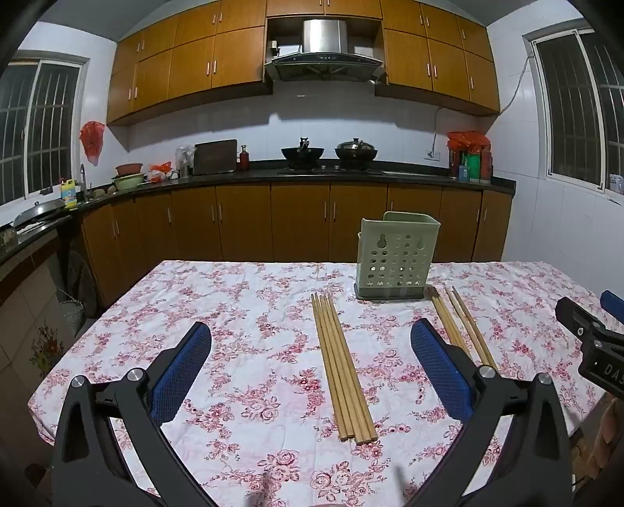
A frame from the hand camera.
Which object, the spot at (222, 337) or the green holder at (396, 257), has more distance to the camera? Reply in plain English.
It's the green holder at (396, 257).

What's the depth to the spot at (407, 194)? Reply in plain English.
Roughly 1.488 meters from the viewpoint.

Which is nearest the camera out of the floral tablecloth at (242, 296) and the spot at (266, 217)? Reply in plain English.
The floral tablecloth at (242, 296), it seems.

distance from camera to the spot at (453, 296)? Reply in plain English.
0.407 meters from the camera.

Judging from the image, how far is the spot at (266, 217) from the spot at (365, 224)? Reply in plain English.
The distance is about 1.275 meters.

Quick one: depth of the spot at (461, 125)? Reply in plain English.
Estimated at 1.763 meters.

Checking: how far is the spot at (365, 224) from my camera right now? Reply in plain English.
0.357 meters, roughly.

